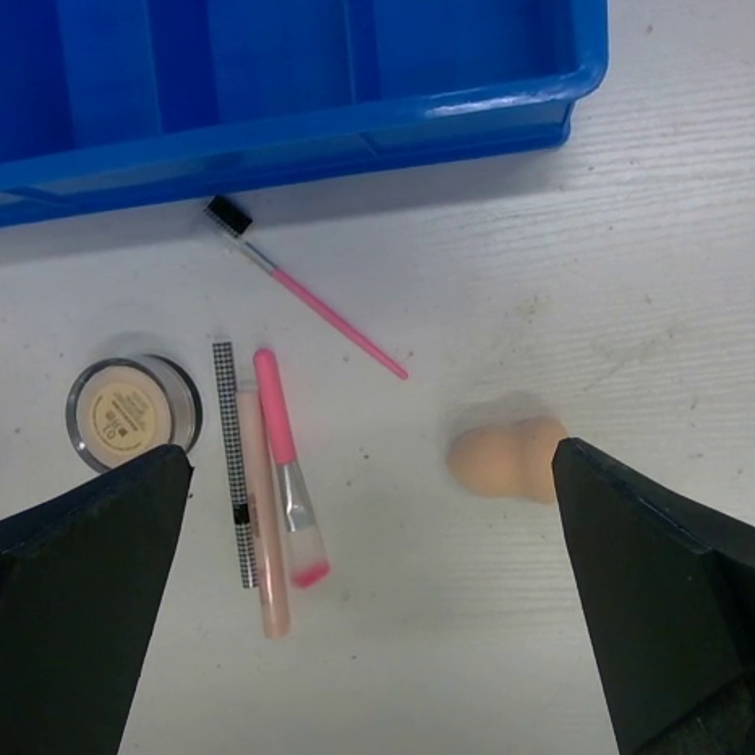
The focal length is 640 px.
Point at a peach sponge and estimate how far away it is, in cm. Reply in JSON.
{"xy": [506, 459], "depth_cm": 27.9}
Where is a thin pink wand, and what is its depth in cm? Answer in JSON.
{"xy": [326, 310], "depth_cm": 31.8}
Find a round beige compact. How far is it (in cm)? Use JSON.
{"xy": [130, 410], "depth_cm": 31.5}
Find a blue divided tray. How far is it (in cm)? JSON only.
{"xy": [357, 132], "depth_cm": 22.6}
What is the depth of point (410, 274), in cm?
31.0
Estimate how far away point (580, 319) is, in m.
0.298
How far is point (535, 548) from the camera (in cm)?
31.2
